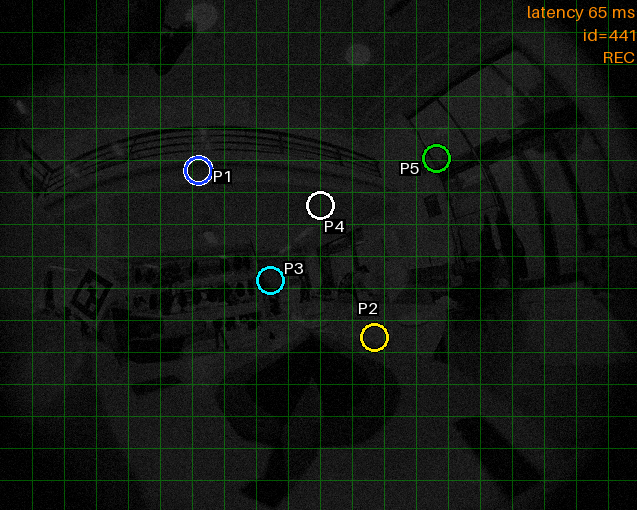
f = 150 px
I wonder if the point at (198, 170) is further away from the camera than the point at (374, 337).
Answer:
yes
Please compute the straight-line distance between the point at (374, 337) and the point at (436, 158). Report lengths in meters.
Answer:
3.95
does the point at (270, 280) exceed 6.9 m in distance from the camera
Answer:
no
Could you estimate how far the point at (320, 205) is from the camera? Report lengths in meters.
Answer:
3.51
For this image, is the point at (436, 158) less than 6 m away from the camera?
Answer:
yes
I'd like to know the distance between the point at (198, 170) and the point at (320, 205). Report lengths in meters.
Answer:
2.62
